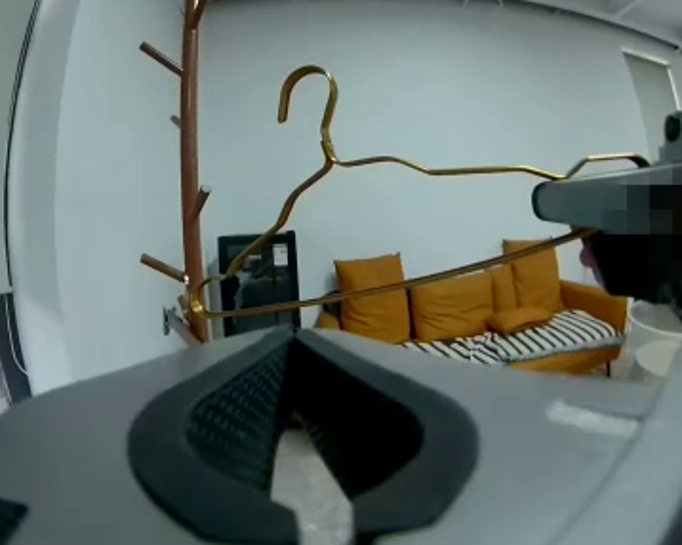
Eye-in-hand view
Input: please estimate depth for the coat stand seen at (191, 159)
In centimetres, please. Number only.
Output: 43.6
Input: How distant is the coat stand seen at (191, 159) from the spot at pixel (52, 241), in centimetres? Number only.
Output: 63.4
Input: How much distance separates the camera from the spot at pixel (132, 94), in centimetres? Number only.
Output: 90.1
Input: Which is nearer to us in this shot, the spot at pixel (21, 180) or the spot at pixel (530, 298)?
Output: spot at pixel (21, 180)
Input: Could you check which is nearer to the camera, the spot at pixel (113, 286) or the spot at pixel (303, 40)?
Output: spot at pixel (113, 286)
Input: is the camera less than 90 cm away from the spot at pixel (505, 103)
True or false?
Output: False.
Input: how far between the spot at pixel (132, 94) and the spot at pixel (21, 180)
In centimetres, please. Number only.
Output: 64.7
